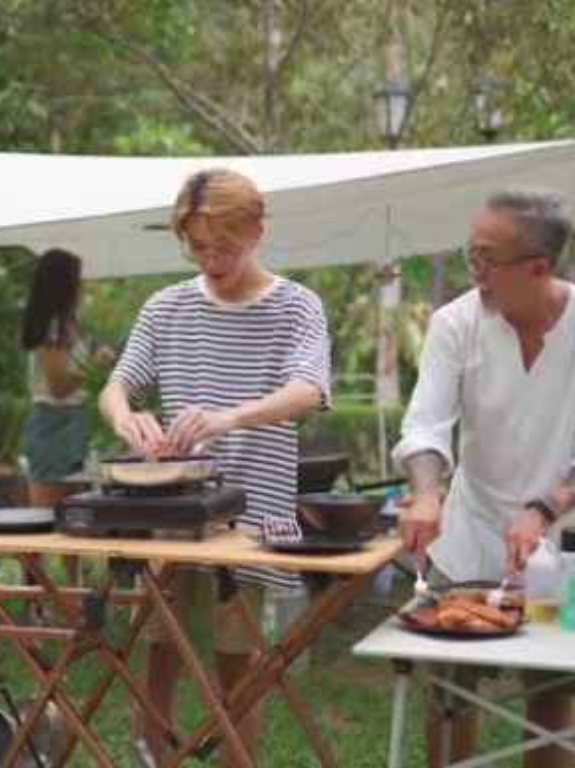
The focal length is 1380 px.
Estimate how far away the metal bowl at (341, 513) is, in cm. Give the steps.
Edge pixels: (297, 503), (385, 503)
True span: about 15.9 cm
Span in pixels = 385 - 297 = 88 px
Distance = focal length * true span / span in pixels = 1380 * 15.9 / 88 = 249.3 cm
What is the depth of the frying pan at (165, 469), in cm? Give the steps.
Edge pixels: (100, 473), (218, 470)
True span: about 21.9 cm
Span in pixels = sqrt((218 - 100)^2 + (473 - 470)^2) = 118 px
Distance = focal length * true span / span in pixels = 1380 * 21.9 / 118 = 256.1 cm
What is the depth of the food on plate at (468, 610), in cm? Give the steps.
Edge pixels: (399, 613), (522, 613)
True span: about 20.9 cm
Span in pixels = 522 - 399 = 123 px
Distance = focal length * true span / span in pixels = 1380 * 20.9 / 123 = 234.5 cm
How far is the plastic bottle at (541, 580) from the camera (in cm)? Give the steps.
Edge pixels: (543, 538), (543, 623)
True span: about 15.2 cm
Span in pixels = 623 - 538 = 85 px
Distance = focal length * true span / span in pixels = 1380 * 15.2 / 85 = 246.8 cm
